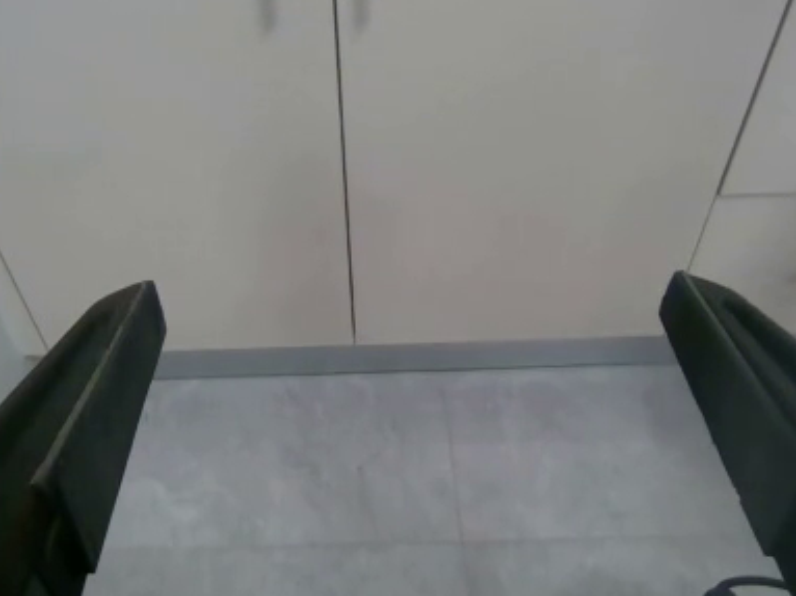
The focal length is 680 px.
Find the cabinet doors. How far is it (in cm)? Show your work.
Position in the image: (350, 136)
Endpoints: (346, 145), (734, 145)
Apparent size = 734 - 346 = 388 px
Physical size ≈ 42.6 cm
Distance from the camera = focal length * physical size / apparent size = 680 * 42.6 / 388 = 74.7 cm
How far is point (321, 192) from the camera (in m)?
0.760
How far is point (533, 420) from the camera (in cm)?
97.4
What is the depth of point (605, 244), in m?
0.823
